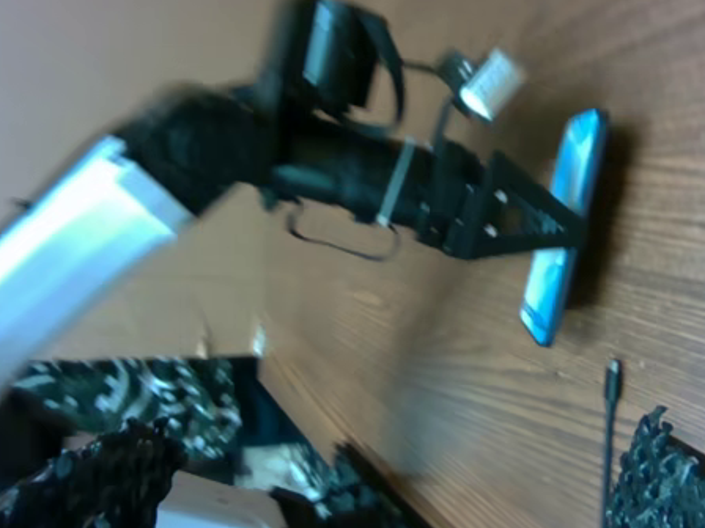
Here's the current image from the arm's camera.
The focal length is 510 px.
The along-axis distance from the fingertips to the phone works out to 10.5 inches.
The left-right offset of the phone with respect to the end effector is 4.7 inches right.
